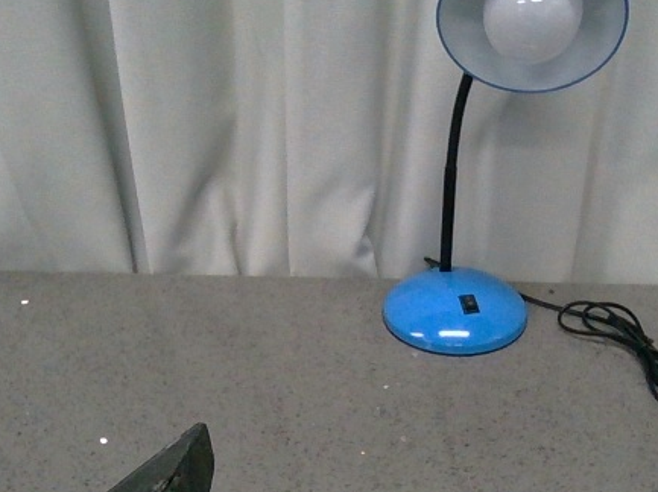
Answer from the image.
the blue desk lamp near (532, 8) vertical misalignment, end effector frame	4.3 centimetres up
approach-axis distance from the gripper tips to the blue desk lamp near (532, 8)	32.3 centimetres
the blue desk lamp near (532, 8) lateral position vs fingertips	6.9 centimetres right
